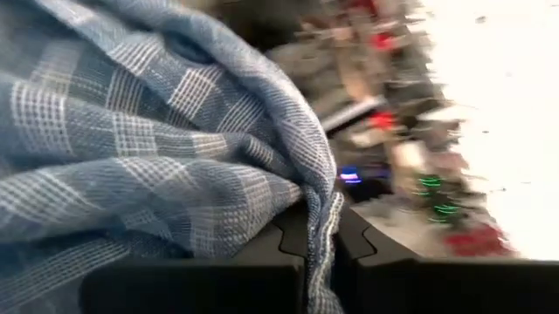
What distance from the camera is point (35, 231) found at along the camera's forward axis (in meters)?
0.07

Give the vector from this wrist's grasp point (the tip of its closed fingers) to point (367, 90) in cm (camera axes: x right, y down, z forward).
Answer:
(99.7, -77.6, 306.6)

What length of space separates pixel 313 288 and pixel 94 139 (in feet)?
0.23

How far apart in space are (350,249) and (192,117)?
6.1 centimetres

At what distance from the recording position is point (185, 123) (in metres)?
0.09

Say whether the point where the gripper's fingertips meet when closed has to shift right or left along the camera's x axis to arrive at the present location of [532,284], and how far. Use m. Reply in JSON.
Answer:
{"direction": "right", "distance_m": 0.021}

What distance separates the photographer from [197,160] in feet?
0.25

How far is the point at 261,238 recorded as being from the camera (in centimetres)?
6.7

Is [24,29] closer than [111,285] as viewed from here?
No

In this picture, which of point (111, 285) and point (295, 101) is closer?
point (111, 285)

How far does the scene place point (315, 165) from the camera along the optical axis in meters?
0.09

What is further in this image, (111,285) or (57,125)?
(57,125)

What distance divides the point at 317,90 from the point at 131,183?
11.732 feet

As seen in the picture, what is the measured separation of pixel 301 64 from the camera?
348.0 centimetres

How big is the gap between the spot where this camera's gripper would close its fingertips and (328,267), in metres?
0.04

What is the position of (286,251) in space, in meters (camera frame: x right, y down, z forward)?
(0.002, 0.020, 0.061)

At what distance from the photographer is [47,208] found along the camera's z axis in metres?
0.07

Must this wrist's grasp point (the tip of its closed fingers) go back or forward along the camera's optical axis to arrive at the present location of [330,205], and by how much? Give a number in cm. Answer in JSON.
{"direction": "back", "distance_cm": 2.4}

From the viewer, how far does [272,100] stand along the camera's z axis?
0.09 metres

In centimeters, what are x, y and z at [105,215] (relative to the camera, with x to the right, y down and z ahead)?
(-4.3, 1.4, 7.1)

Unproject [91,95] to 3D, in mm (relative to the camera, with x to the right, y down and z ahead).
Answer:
(-58, -19, 88)

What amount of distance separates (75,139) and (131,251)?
1.34 inches

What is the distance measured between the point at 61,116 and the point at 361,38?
11.572 feet

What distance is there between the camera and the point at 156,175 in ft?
0.23

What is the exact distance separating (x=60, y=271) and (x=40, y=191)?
2.3cm
